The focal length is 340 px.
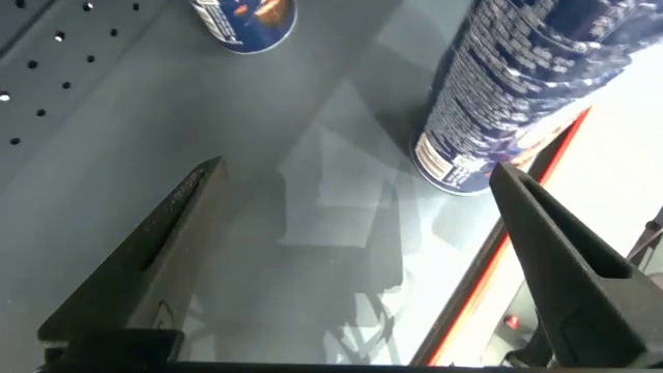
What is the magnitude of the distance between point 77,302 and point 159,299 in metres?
0.015

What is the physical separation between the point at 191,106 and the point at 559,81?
0.218m

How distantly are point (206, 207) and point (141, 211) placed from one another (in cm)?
14.4

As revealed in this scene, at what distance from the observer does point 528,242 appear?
0.102 meters

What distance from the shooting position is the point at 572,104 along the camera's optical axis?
0.104 metres

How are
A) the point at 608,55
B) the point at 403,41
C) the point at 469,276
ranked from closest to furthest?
the point at 608,55 → the point at 469,276 → the point at 403,41

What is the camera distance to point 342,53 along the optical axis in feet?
0.789

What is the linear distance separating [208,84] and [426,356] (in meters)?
0.228

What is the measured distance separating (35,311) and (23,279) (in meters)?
0.023

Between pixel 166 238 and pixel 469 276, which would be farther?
pixel 469 276

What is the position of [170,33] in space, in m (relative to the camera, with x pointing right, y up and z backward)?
(-0.119, 0.117, -0.250)

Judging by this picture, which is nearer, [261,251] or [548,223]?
[548,223]

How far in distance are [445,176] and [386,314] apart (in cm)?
8.9

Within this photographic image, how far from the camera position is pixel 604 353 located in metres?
0.072

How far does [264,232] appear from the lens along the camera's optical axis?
0.709ft

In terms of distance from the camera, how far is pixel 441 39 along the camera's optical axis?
0.241 metres

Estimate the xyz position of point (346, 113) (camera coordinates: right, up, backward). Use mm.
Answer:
(11, 53, -231)

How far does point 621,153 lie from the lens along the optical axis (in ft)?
0.714

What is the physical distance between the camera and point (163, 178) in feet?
0.743

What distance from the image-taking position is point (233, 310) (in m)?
0.207

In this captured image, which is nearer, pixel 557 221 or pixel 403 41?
pixel 557 221

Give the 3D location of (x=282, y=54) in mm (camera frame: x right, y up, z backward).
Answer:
(-35, 98, -242)

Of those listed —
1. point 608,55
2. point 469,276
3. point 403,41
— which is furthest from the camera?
point 403,41
